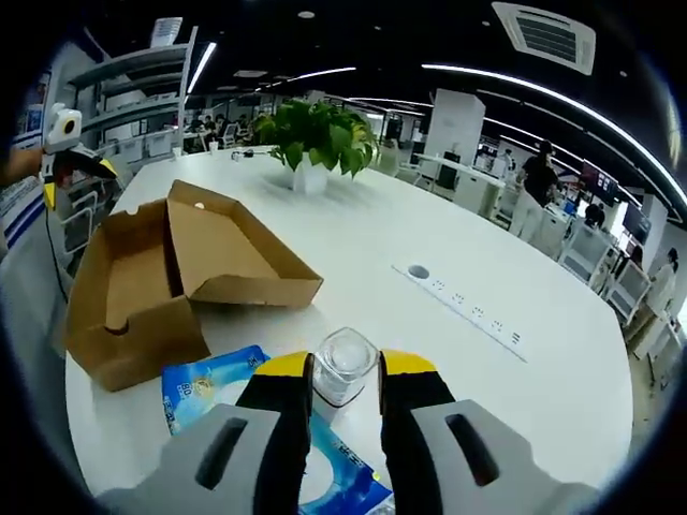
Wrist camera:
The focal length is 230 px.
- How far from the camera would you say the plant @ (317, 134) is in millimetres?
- 534 mm.
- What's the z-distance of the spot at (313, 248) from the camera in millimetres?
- 409 mm.
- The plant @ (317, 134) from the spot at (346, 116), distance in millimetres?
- 99 mm.
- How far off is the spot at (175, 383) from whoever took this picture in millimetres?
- 120 mm.
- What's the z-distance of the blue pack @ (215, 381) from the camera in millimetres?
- 139 mm.
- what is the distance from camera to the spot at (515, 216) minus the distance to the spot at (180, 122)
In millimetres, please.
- 578 mm.
